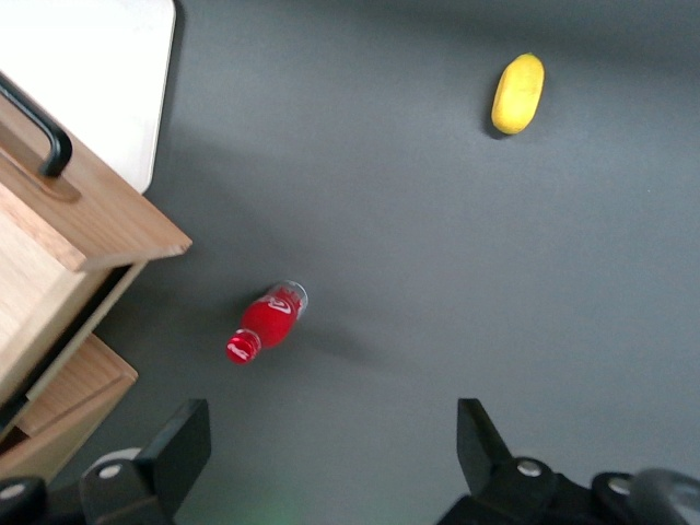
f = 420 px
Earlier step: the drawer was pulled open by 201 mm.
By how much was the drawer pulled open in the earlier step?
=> The drawer was pulled open by 201 mm.
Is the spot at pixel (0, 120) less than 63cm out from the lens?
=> Yes.
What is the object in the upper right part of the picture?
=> A yellow, elongated, rounded object
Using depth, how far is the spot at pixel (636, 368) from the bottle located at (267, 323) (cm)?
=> 48.7cm.
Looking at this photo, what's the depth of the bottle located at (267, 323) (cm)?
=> 44.1cm.
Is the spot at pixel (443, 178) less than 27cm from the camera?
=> No.
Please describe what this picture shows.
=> The picture shows a grey surface with a small red bottle and a yellow object on it, a wooden drawer unit and a white panel at the left, and black gripper parts along the bottom edge.
